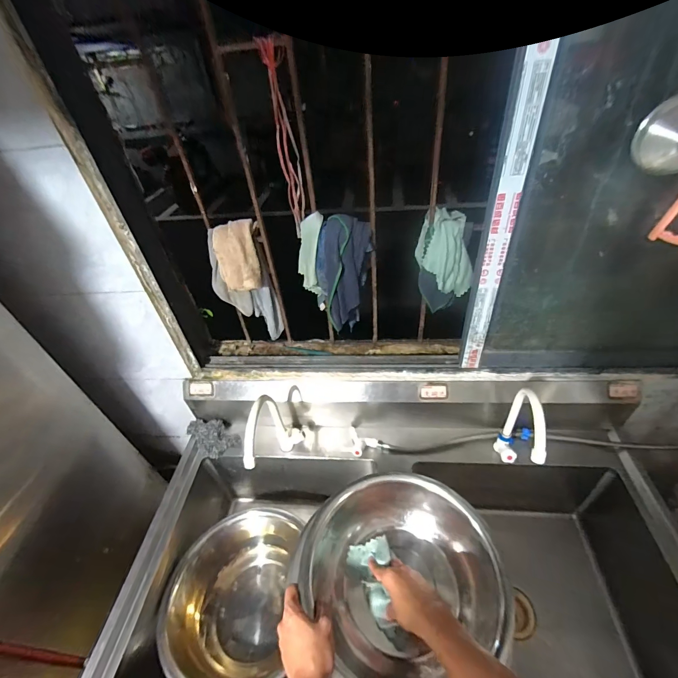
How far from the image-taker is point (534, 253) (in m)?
0.707

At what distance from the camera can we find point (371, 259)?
33.58 inches

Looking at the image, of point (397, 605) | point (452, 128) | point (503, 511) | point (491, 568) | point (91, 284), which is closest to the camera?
point (397, 605)

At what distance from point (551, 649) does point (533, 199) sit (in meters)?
1.105

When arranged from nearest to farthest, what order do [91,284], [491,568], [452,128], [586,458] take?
1. [491,568]
2. [452,128]
3. [91,284]
4. [586,458]

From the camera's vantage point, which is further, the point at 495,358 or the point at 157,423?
the point at 157,423

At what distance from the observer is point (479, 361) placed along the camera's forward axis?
0.880m

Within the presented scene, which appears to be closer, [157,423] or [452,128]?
[452,128]

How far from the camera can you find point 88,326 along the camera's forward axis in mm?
864

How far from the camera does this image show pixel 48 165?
639mm

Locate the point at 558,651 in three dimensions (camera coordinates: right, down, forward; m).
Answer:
(0.560, 0.795, 0.877)

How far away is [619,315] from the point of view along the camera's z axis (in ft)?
2.580

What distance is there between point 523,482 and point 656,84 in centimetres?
99.0

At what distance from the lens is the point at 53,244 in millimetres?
713

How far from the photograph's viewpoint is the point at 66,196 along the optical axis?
26.59 inches

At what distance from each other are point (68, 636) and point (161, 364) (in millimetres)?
808

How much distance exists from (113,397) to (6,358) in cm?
33.2

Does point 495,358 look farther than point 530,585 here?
No

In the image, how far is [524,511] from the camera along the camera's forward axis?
106.0cm

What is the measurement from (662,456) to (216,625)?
134.4 cm

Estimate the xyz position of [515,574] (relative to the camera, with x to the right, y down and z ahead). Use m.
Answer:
(0.513, 0.685, 1.003)

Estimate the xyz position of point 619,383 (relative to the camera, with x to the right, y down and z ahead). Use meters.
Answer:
(0.686, 0.110, 0.842)

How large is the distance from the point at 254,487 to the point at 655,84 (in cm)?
133.8
